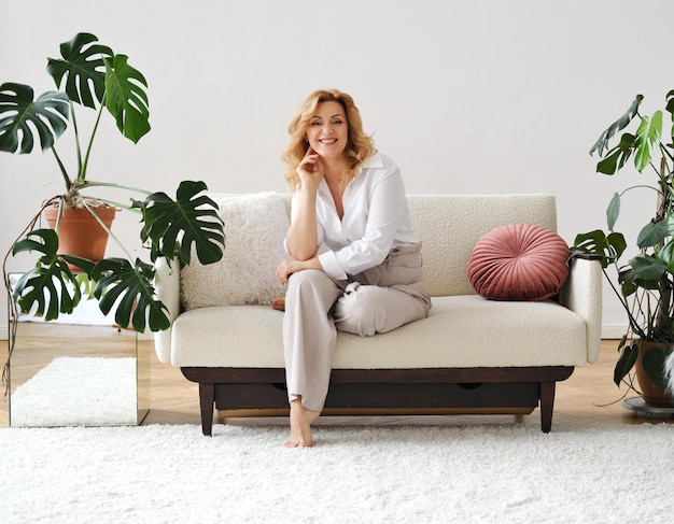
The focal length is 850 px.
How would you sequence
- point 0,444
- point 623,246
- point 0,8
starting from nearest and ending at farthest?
point 0,444 < point 623,246 < point 0,8

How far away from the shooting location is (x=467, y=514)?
2.10 meters

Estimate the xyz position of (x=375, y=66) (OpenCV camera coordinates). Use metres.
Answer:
(0.22, -1.11, 4.82)

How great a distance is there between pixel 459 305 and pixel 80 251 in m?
1.39

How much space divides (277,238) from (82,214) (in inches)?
28.2

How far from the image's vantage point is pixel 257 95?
4.82 metres

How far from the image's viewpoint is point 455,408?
2982 millimetres

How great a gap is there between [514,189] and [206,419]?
2.69 meters

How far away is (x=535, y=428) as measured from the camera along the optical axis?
297cm

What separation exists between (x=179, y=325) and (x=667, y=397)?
1834 millimetres

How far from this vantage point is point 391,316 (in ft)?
9.23

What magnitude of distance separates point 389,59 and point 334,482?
9.97 feet

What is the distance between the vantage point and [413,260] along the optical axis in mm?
3086

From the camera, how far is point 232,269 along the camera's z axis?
316cm

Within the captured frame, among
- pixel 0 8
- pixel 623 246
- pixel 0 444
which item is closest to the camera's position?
pixel 0 444

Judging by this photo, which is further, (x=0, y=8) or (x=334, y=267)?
(x=0, y=8)

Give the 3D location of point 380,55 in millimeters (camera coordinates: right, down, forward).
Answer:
(246, -1166, 4816)

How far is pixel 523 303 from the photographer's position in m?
3.08

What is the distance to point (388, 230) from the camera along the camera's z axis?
2.96m

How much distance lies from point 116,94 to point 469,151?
8.02 ft

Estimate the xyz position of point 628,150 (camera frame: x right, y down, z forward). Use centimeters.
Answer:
(113, -43, 331)

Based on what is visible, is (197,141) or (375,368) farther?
(197,141)

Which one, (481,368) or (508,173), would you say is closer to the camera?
(481,368)
